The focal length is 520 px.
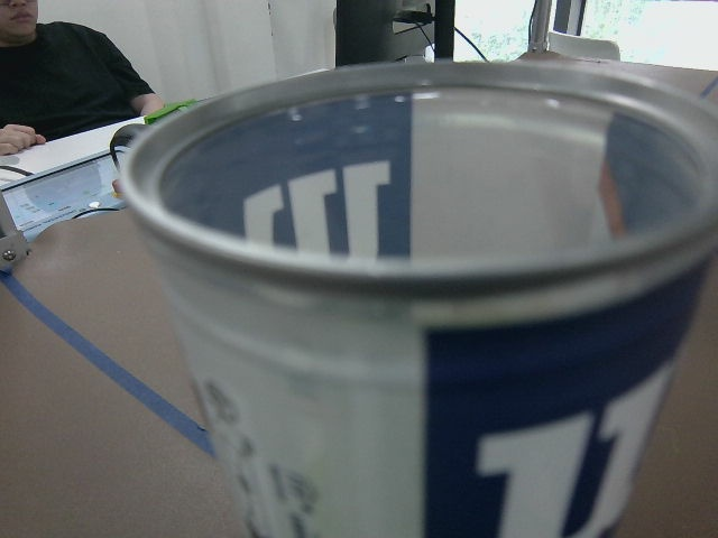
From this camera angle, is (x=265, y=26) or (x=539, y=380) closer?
(x=539, y=380)

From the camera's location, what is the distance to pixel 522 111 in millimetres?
162

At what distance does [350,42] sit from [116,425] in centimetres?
80.0

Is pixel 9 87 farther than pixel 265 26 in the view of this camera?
No

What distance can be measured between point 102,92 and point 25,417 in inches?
54.98

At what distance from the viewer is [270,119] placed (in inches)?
5.95

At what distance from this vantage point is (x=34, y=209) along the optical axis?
747 mm

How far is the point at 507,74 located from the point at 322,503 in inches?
5.23

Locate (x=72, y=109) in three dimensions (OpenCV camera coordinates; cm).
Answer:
(-76.8, -43.4, 139.0)

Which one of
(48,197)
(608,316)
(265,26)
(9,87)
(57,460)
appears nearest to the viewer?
(608,316)

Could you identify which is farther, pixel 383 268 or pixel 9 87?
pixel 9 87

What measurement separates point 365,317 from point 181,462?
0.766ft

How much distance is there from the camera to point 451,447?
0.314ft

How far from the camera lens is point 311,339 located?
9.0 cm

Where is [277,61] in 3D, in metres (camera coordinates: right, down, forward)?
(-0.349, -0.900, 2.228)

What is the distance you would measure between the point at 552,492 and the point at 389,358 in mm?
62

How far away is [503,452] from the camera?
0.102 meters

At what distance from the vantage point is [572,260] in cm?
10.3

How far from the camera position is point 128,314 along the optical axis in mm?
394

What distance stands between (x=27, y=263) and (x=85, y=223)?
0.080 metres

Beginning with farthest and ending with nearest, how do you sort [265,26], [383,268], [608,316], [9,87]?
[265,26]
[9,87]
[608,316]
[383,268]

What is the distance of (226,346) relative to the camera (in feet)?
0.325

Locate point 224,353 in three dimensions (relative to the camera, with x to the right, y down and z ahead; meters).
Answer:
(-0.026, 0.016, 0.100)
